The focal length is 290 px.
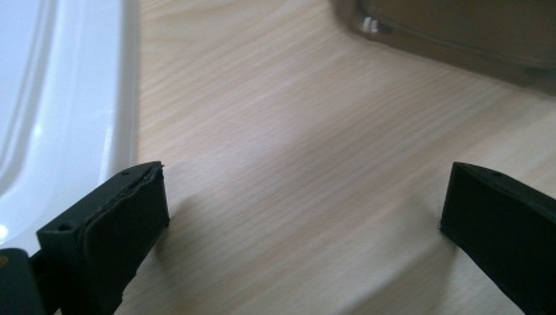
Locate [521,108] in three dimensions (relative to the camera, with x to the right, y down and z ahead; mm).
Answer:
(102, -21, 118)

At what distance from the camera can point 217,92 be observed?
0.123 m

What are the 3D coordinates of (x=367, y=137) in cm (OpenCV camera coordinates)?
(3.6, -0.8, 11.3)

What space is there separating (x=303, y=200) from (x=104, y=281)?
64mm

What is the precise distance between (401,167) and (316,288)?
0.177 feet

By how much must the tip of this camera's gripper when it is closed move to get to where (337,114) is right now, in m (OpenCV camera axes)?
(0.015, -0.025, 0.004)

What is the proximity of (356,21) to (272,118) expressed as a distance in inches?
2.70

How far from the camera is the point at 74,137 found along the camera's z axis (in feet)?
0.355

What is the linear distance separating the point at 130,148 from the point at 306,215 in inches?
2.84

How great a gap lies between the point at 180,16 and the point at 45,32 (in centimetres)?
6.5

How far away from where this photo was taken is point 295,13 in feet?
0.467

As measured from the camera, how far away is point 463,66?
12.7 cm

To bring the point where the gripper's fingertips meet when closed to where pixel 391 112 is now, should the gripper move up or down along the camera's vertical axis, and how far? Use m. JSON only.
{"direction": "up", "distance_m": 0.026}

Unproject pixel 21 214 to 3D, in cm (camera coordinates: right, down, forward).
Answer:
(-9.0, 2.0, 9.9)

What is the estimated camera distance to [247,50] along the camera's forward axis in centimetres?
13.3

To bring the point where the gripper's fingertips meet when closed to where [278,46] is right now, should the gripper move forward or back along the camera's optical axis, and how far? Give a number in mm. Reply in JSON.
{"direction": "forward", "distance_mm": 20}

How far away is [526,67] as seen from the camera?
0.416ft

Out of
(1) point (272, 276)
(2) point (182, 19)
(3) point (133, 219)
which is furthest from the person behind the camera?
(2) point (182, 19)

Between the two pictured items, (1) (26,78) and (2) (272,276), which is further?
(1) (26,78)

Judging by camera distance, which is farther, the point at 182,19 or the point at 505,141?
the point at 182,19

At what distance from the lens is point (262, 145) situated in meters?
0.112

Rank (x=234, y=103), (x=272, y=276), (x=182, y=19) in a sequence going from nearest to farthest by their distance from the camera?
(x=272, y=276), (x=234, y=103), (x=182, y=19)

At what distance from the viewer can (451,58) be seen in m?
0.129

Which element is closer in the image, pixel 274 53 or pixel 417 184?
pixel 417 184

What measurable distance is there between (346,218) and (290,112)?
4.8 centimetres

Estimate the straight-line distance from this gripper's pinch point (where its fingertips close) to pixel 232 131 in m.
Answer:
0.033

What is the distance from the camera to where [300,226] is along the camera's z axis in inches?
3.89
